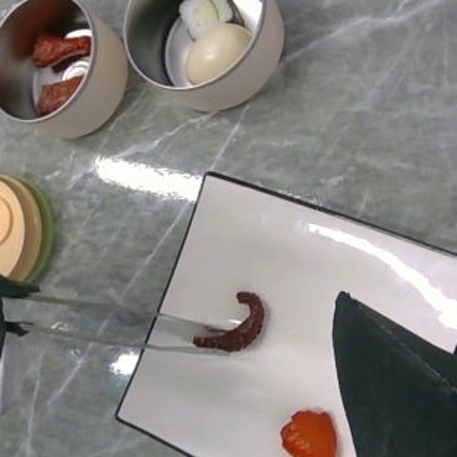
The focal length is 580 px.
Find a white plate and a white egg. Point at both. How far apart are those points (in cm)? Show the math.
White plate: at (221, 409), depth ≈ 44.0 cm
White egg: at (214, 50), depth ≈ 44.4 cm
Offset across the image ≈ 27.6 cm
Depth offset = 44.4 - 44.0 = 0.4 cm
Distance = √(offset across the image² + depth offset²) = √(27.6² + 0.4²) = 27.6 cm
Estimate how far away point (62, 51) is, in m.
0.532
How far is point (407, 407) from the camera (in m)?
0.098
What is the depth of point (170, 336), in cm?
46.3
